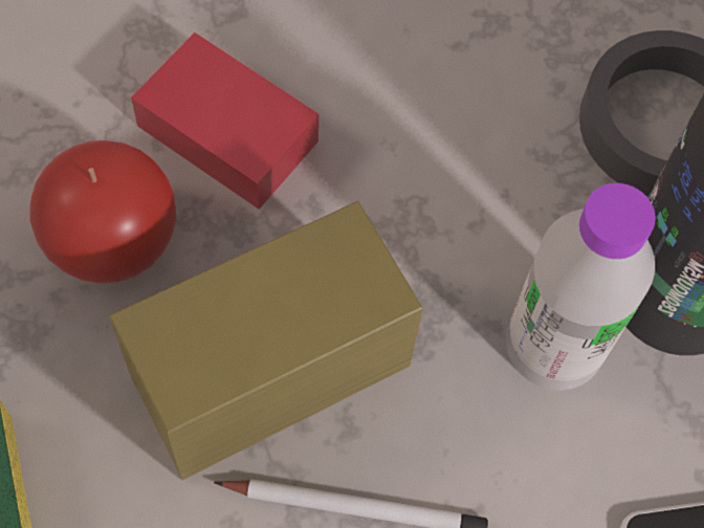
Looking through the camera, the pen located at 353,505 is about 24.7 in away.
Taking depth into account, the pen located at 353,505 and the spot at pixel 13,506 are 6.3 in apart.
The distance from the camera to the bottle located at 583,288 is 22.2 in.
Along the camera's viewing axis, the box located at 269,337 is 23.0 in out.
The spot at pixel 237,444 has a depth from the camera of 24.9 in.
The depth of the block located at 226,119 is 27.2 in.
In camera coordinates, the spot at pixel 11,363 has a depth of 26.0 in.
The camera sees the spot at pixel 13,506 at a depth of 23.3 in.
